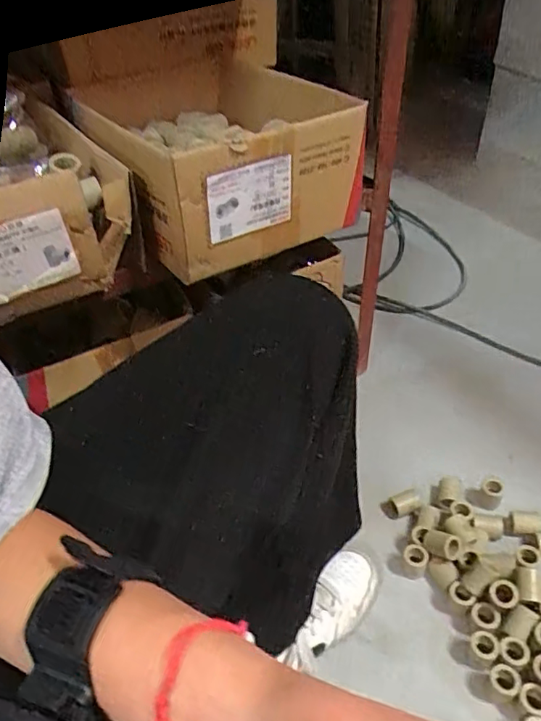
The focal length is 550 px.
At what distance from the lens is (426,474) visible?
0.835m

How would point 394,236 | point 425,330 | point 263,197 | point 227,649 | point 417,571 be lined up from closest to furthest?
point 227,649 → point 263,197 → point 417,571 → point 425,330 → point 394,236

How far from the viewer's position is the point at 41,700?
0.223m

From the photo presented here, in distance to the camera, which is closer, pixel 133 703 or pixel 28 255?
pixel 133 703

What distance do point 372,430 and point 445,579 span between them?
0.291 metres

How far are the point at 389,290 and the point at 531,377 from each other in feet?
1.363

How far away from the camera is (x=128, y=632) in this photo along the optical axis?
0.706 feet

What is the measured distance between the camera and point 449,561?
64.8 cm

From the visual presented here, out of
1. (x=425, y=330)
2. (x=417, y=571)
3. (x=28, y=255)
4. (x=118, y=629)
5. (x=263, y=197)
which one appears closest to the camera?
(x=118, y=629)

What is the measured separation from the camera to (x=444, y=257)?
3.638 ft

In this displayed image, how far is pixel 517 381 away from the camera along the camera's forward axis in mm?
880

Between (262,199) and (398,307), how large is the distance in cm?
57.8

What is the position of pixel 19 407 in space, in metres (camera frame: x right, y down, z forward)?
(-0.143, 0.027, 0.315)

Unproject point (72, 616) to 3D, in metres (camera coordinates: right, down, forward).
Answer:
(-0.082, 0.106, 0.229)

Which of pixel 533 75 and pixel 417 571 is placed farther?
pixel 533 75

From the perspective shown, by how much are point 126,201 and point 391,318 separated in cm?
65.9

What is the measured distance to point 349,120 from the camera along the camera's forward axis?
508 millimetres

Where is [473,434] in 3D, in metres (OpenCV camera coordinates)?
(0.303, 0.111, 0.827)

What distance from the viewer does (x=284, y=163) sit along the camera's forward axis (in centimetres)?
49.1

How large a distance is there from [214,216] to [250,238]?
0.170 feet

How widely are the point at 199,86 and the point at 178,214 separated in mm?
308

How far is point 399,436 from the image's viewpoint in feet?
2.865

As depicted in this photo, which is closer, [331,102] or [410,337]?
[331,102]
